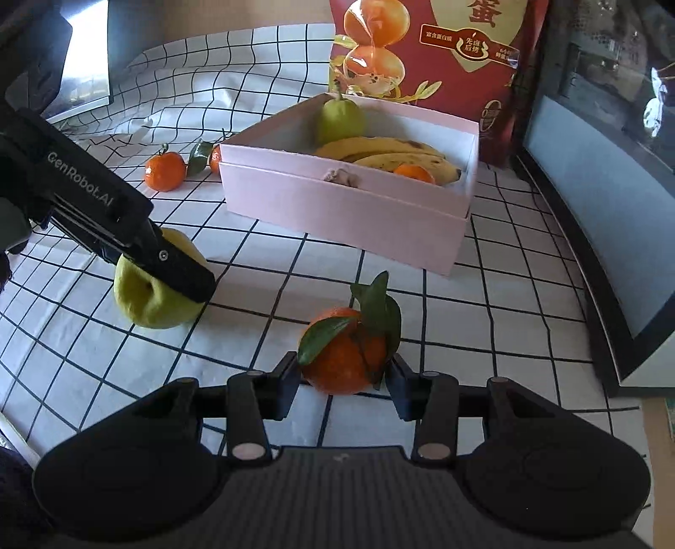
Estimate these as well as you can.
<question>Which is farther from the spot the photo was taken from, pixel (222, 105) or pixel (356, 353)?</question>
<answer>pixel (222, 105)</answer>
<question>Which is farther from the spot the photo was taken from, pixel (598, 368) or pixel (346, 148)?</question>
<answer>pixel (346, 148)</answer>
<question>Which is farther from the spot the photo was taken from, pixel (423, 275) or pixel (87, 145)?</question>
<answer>pixel (87, 145)</answer>
